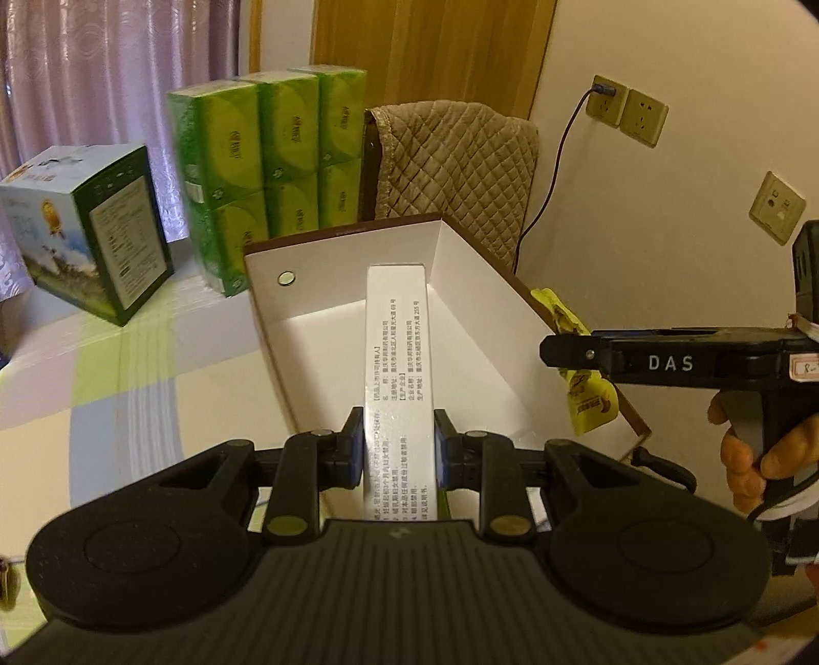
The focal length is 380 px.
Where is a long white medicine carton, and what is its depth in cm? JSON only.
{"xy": [397, 369], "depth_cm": 14.2}
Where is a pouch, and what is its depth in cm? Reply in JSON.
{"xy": [589, 394], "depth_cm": 22.1}
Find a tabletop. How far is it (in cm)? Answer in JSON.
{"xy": [128, 369], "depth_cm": 36.9}
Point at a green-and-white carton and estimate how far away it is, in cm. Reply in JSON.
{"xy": [87, 230], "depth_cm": 30.6}
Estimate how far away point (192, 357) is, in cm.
39.8
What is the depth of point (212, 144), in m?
0.34
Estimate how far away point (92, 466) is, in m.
0.28
